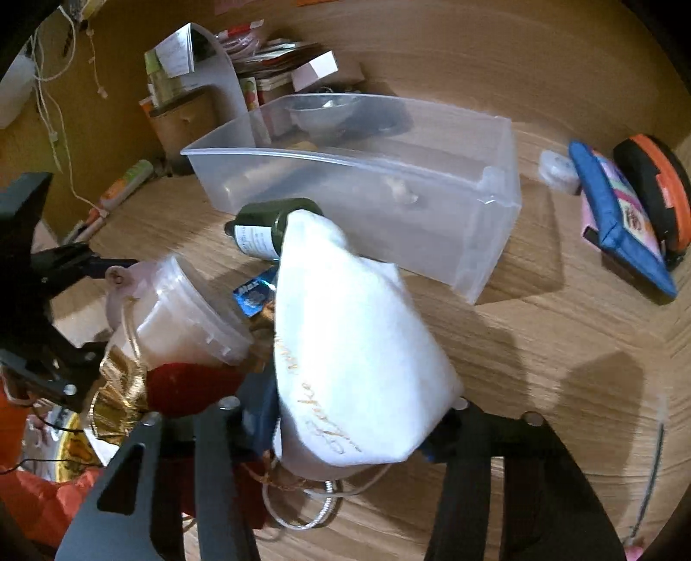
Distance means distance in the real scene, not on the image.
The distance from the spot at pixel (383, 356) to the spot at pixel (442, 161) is 25 centimeters.
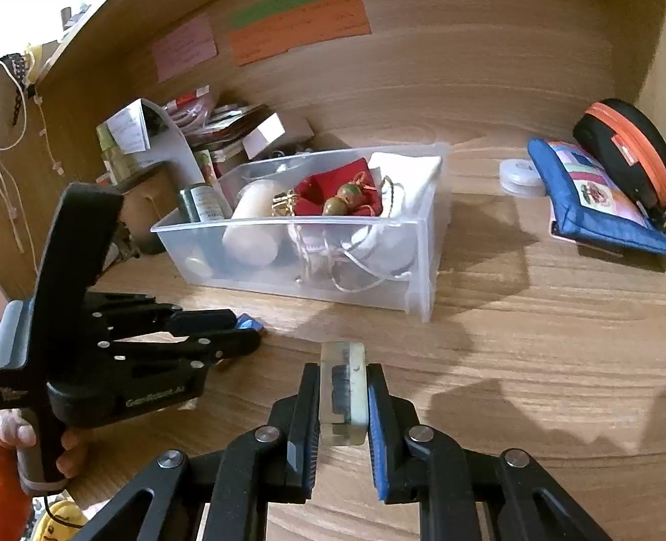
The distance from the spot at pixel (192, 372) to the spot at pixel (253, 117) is 40 centimeters.
